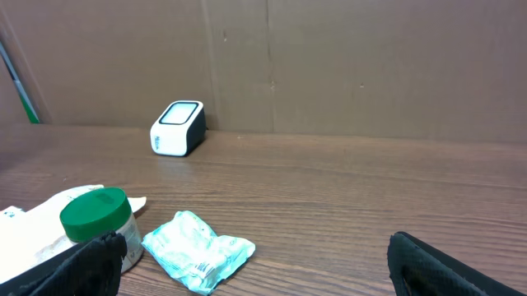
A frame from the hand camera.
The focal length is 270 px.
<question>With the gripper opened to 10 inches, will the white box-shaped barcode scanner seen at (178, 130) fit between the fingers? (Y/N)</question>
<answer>Y</answer>
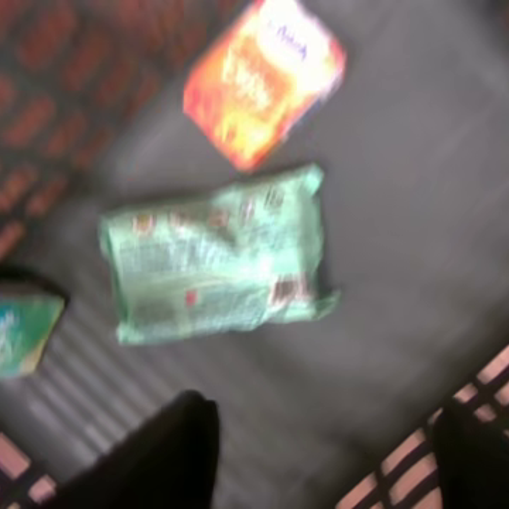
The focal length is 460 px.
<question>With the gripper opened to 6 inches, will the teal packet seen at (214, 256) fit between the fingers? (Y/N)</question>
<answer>Y</answer>
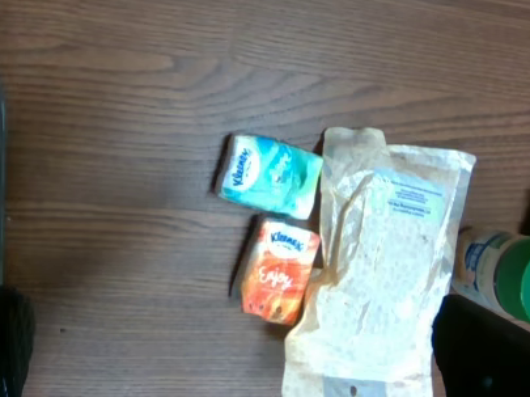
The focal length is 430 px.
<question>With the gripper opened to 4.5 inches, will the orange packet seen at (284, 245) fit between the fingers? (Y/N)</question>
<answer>Y</answer>
